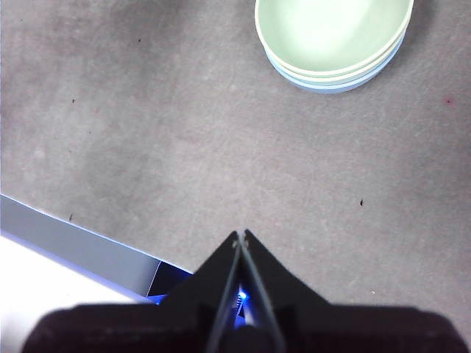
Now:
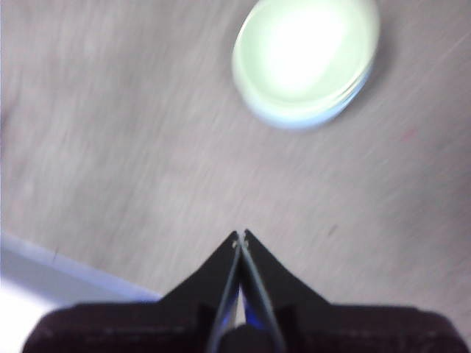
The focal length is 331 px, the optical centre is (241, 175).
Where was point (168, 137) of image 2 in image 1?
[184, 102]
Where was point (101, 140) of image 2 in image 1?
[113, 103]
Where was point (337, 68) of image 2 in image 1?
[372, 25]
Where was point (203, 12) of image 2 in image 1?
out of view
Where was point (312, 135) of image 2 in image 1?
[341, 100]
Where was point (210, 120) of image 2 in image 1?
[228, 83]
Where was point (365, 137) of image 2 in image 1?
[400, 103]
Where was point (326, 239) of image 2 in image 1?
[353, 213]
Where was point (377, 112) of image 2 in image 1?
[415, 75]
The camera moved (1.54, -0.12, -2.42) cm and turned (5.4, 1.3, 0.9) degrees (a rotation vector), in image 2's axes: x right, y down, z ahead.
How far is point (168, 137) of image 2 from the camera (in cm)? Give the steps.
In image 1: (184, 102)
Lens distortion: small
Without the rotation = (184, 102) rotated by (-5.4, -1.3, -0.9) degrees = (176, 135)
Shift in x = 176 - 168 = 8 px, too small to triangulate
Depth: about 44.3 cm
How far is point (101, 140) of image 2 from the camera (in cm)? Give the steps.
In image 1: (113, 103)
Lens distortion: small
Without the rotation = (113, 103) rotated by (-5.4, -1.3, -0.9) degrees = (105, 137)
Shift in x = 105 - 101 = 4 px, too small to triangulate
Depth: about 46.6 cm
